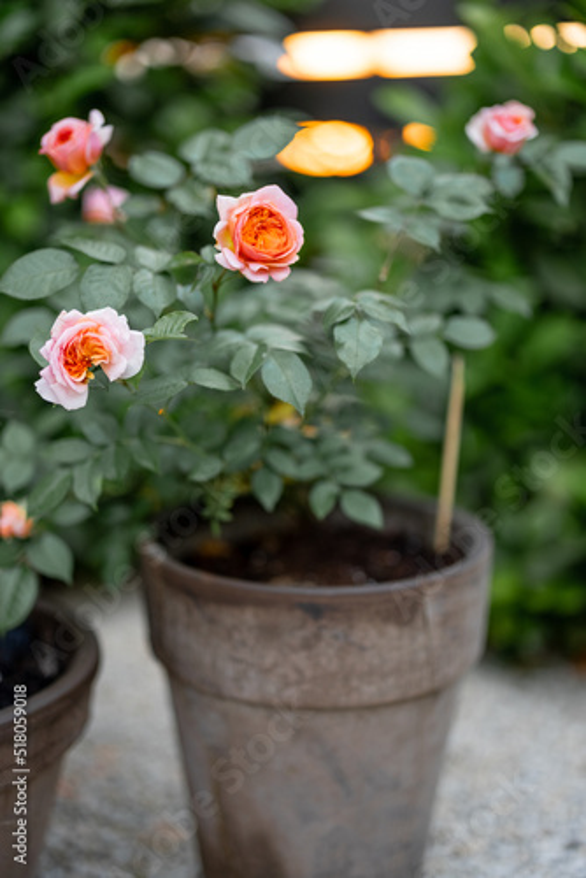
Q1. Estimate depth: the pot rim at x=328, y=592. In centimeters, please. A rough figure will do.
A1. 106 centimeters

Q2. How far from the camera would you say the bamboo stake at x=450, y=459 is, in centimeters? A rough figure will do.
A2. 123 centimeters

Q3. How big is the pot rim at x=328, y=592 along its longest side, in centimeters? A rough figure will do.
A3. 26 centimeters

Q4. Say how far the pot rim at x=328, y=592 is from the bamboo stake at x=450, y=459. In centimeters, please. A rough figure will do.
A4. 23 centimeters

